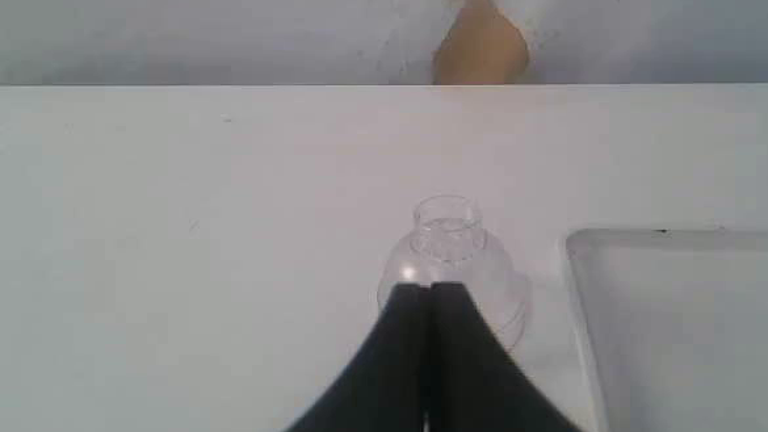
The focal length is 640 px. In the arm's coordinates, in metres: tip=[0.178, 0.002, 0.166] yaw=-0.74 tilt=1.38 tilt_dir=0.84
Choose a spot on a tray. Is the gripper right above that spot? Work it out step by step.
Tray: at (708, 345)
Going straight down, the gripper lands: below the picture
Error right in the picture ~ 0.160 m
Error up in the picture ~ 0.173 m
Picture right, in the arm's axes = (cos(yaw), sin(yaw)) = (cos(-0.74), sin(-0.74)) = (0.738, -0.674)
Picture up, in the arm's axes = (-sin(yaw), cos(yaw)) = (0.674, 0.738)
Move = error right * picture right + error up * picture up = 0.160 * (0.738, -0.674) + 0.173 * (0.674, 0.738) = (0.235, 0.020) m
New position = tip + move = (0.178, 0.002) + (0.235, 0.020) = (0.413, 0.022) m
Length of the move = sqrt(0.235**2 + 0.020**2) = 0.236 m
Lined up (within 0.02 m)? 0.236 >= 0.02, so no
